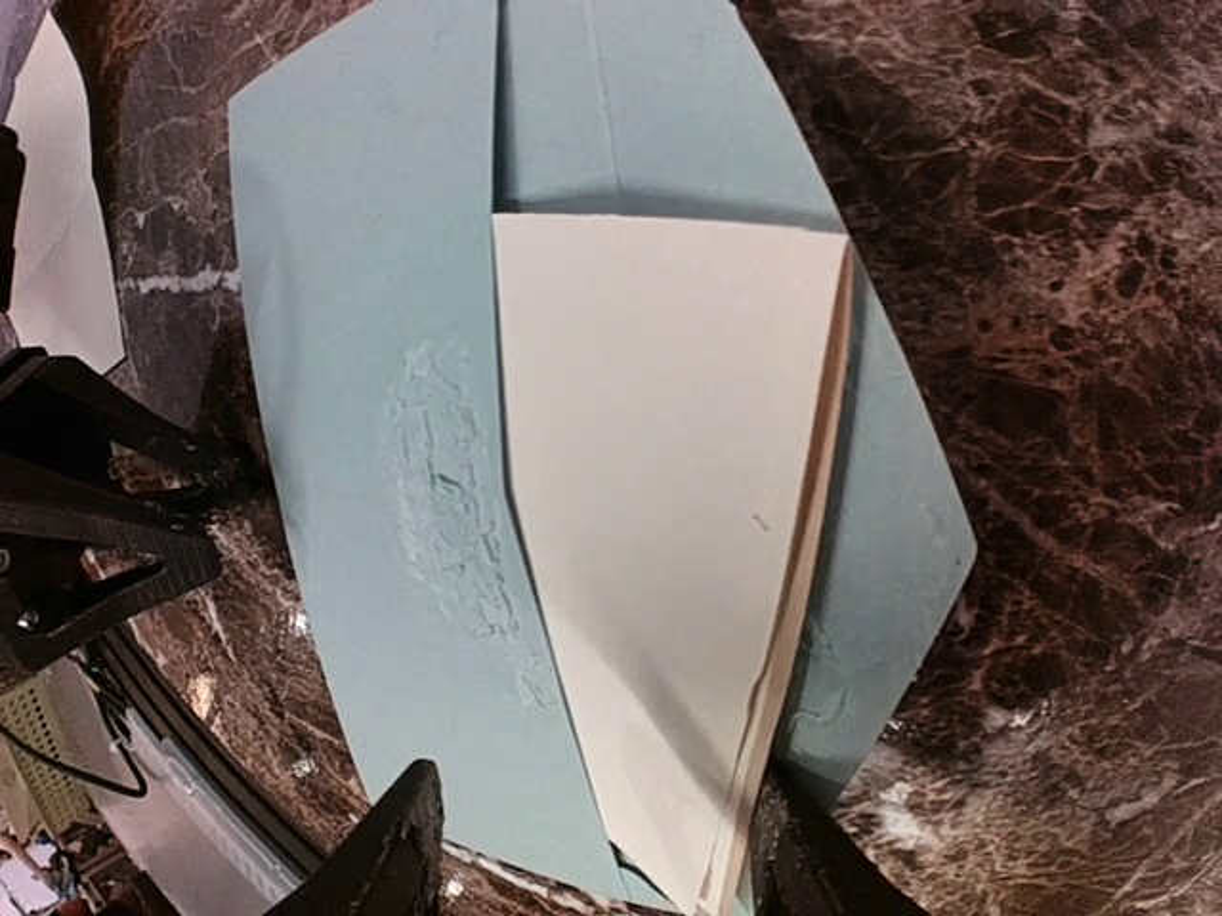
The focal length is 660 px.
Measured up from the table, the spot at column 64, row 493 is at 58 mm.
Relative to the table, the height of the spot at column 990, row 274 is 0 mm.
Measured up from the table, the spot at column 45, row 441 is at 50 mm.
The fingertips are 32 mm off the table.
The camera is 100 mm above the table.
